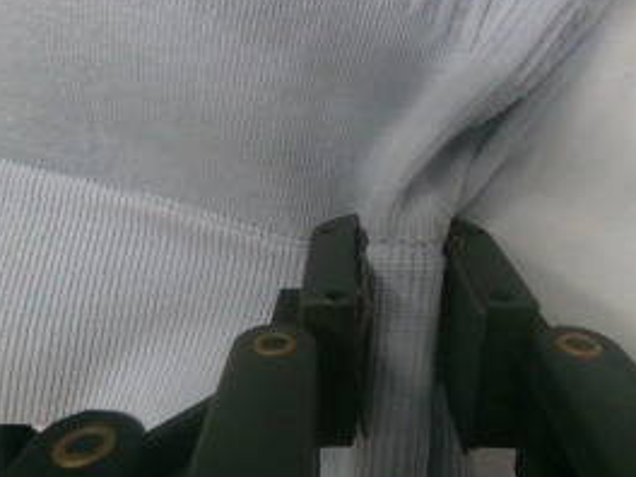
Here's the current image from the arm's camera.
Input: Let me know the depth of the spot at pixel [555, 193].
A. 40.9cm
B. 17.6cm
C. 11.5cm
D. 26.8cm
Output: C. 11.5cm
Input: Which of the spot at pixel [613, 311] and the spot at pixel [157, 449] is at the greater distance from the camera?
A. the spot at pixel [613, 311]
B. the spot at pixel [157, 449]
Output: A. the spot at pixel [613, 311]
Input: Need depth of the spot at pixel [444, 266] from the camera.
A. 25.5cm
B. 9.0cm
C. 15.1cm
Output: B. 9.0cm
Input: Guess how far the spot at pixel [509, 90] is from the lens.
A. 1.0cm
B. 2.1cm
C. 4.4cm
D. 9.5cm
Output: D. 9.5cm
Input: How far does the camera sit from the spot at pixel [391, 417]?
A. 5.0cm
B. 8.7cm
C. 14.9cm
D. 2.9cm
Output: B. 8.7cm
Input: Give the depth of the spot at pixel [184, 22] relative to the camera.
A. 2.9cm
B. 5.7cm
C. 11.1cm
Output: C. 11.1cm
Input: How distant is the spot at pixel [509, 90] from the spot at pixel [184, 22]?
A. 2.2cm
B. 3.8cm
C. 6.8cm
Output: C. 6.8cm
